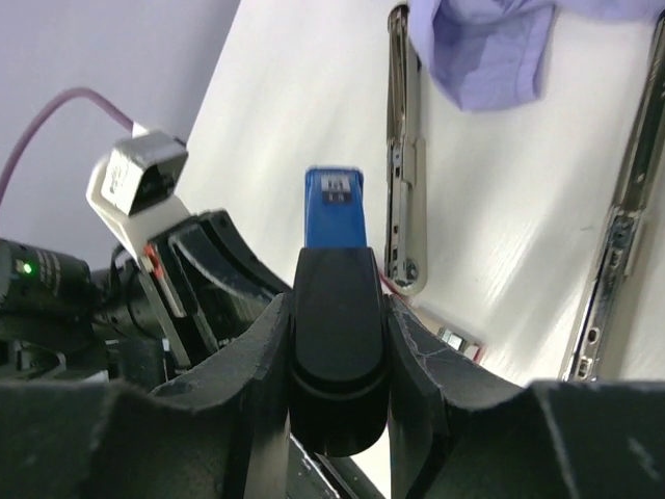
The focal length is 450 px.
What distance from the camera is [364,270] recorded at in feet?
0.439

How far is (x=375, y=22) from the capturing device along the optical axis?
50.1 cm

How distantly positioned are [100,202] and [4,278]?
0.070 metres

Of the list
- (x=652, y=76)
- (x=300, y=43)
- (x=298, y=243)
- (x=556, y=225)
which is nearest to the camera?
(x=652, y=76)

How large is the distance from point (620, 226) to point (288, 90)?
1.412ft

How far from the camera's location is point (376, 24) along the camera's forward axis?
499 mm

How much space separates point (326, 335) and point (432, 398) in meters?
0.051

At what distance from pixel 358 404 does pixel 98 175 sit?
22.6 centimetres

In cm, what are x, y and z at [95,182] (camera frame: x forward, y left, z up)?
(26.4, 13.8, 3.9)

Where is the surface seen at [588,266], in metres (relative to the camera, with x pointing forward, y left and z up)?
(0.333, -0.194, -0.013)

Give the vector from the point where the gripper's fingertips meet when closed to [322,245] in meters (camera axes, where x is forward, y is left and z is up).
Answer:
(-0.003, 0.006, 0.018)

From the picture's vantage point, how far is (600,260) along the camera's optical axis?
0.302m

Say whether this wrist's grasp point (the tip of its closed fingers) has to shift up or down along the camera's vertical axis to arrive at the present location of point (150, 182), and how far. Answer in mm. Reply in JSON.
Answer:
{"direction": "up", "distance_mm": 57}

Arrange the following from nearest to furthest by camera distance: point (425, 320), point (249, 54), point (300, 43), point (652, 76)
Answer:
point (652, 76)
point (425, 320)
point (300, 43)
point (249, 54)

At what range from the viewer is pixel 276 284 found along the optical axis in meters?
0.298

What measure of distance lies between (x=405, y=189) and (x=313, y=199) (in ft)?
0.902

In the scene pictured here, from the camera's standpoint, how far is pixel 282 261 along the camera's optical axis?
0.562 metres

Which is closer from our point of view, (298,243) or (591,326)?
(591,326)

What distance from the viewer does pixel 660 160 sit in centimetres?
29.0

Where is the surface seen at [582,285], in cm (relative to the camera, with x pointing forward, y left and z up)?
(33.4, -19.0, -2.7)

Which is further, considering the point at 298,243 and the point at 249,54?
the point at 249,54

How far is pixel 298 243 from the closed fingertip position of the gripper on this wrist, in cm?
39.7

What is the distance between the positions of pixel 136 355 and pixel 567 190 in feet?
1.550

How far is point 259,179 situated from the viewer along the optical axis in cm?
60.9

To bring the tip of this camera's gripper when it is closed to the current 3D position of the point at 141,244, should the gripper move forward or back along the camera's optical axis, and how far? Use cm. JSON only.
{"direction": "forward", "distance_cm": 12.6}

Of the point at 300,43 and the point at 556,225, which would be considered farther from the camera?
the point at 300,43

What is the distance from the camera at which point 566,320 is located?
33.9cm
